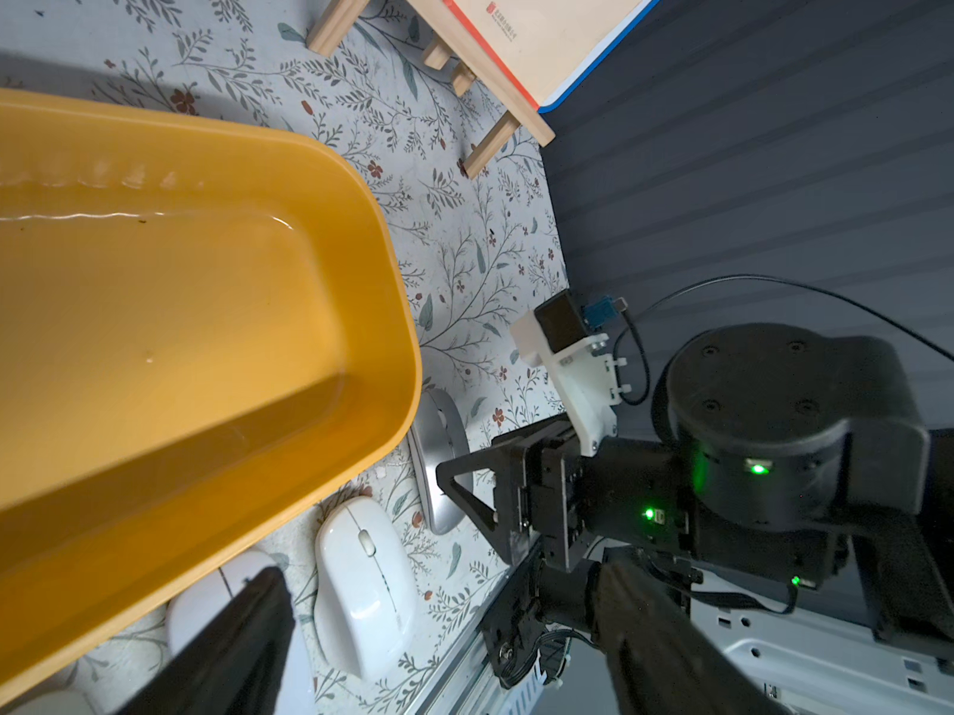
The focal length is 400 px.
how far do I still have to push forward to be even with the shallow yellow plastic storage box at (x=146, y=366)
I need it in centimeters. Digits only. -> 10.8
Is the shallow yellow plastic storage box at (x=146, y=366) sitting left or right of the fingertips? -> left
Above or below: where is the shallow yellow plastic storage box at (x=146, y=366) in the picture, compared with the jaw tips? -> above
